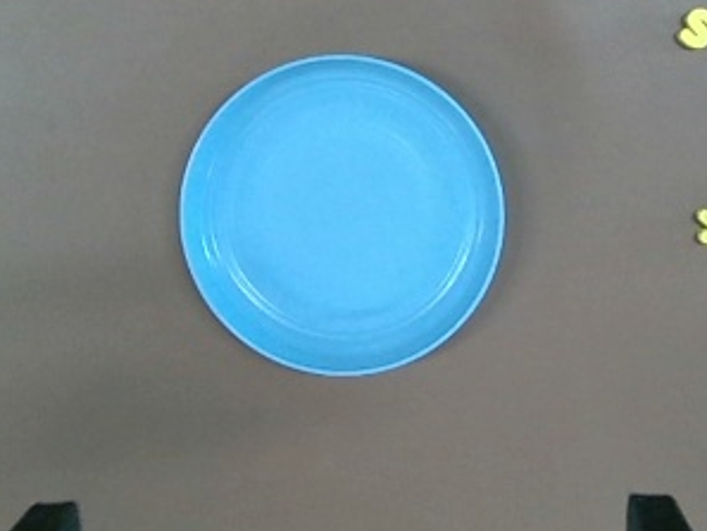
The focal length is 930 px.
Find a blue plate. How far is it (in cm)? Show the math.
Pixel: (343, 198)
Edges: (182, 215), (503, 215)
Apparent size = 503 − 182 = 321 px
Real size ≈ 19.6 cm
Distance = focal length × real size / apparent size = 930 × 19.6 / 321 = 56.8 cm
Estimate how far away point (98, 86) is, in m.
0.58
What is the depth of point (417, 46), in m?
0.57
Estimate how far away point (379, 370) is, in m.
0.57
